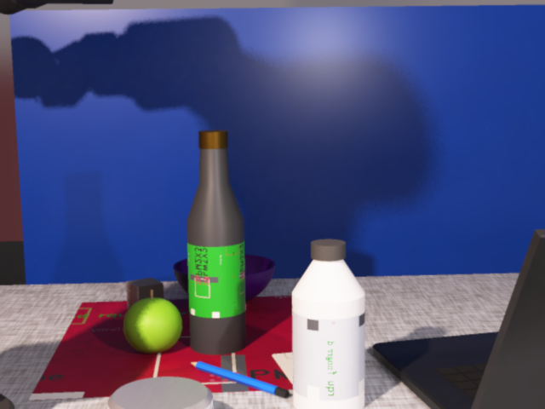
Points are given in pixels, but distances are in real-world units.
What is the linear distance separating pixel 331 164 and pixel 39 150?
18.42 inches

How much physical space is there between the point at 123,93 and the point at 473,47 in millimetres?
563

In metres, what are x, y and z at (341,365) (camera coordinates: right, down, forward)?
(0.059, 0.137, 0.724)

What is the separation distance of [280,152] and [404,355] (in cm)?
59.2

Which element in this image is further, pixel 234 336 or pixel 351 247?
pixel 351 247

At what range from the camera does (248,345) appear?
0.921m

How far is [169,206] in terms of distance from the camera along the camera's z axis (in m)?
1.384

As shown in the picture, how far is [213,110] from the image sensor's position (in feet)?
4.469

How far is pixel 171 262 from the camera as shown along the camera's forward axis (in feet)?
4.589

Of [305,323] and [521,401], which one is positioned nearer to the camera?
[521,401]

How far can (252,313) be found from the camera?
103.7 cm

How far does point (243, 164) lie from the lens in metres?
1.378

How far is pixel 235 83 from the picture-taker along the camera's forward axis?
135.7 centimetres

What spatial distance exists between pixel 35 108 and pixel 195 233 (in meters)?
0.585

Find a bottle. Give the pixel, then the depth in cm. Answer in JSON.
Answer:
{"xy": [215, 255], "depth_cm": 87.5}

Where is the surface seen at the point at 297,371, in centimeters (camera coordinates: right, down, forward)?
(2.2, 14.4, 74.1)

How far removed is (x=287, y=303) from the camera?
3.542ft

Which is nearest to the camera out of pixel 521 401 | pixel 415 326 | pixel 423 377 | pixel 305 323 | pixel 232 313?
pixel 521 401
